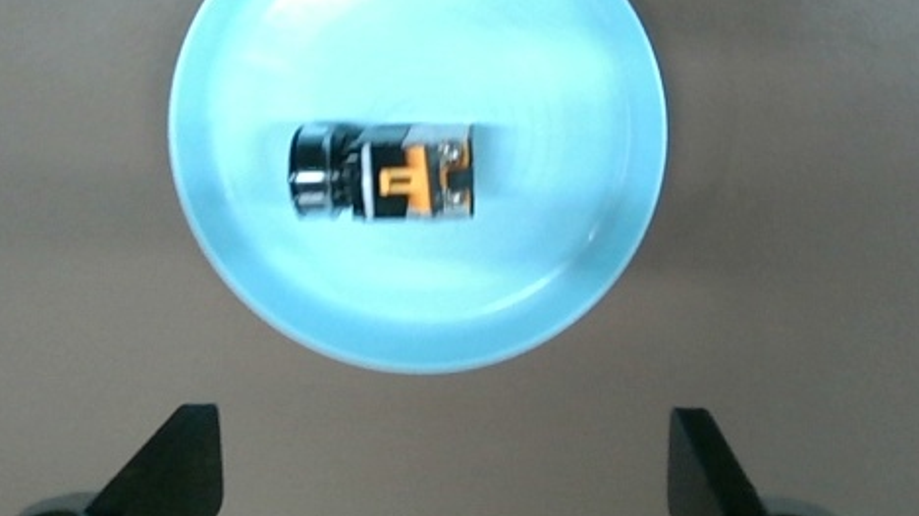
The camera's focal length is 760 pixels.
Operator: Considering only vertical motion in the image, which direction moves the gripper toward the switch at (387, 175)? Format: JSON
Robot: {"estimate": "up"}
Operator: would sliding the switch at (387, 175) to the right take it further from the gripper? Format: JSON
Robot: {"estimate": false}
